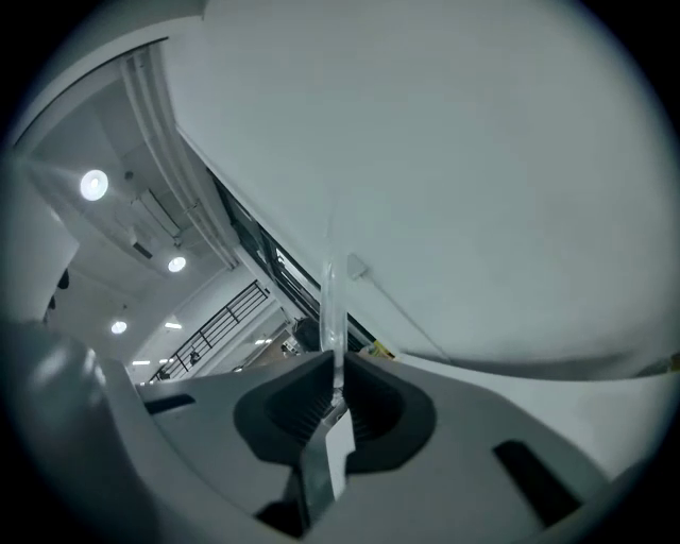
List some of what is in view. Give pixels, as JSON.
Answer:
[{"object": "thin clear stick", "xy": [332, 303]}]

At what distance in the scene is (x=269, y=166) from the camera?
0.542 metres

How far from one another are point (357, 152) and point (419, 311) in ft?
1.610

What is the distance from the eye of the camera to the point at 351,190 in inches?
15.13

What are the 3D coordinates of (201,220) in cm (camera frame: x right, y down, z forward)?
(-333.3, -120.4, 300.3)

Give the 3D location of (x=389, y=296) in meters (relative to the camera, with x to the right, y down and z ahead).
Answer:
(0.172, 0.093, 0.559)

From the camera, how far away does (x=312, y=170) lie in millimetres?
420

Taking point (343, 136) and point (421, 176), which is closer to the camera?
point (421, 176)

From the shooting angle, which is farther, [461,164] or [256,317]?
[256,317]

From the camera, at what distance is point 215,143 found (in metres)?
0.755

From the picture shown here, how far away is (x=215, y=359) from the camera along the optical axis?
11.702 feet

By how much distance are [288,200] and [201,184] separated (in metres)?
3.341

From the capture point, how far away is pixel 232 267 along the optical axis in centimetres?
453.0

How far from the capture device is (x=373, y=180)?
0.324 m

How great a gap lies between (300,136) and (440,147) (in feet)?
1.193

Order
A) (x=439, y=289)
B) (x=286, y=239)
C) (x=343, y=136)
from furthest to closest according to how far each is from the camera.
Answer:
(x=286, y=239), (x=439, y=289), (x=343, y=136)

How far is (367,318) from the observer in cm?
79.5

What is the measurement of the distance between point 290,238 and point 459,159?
78.4 cm
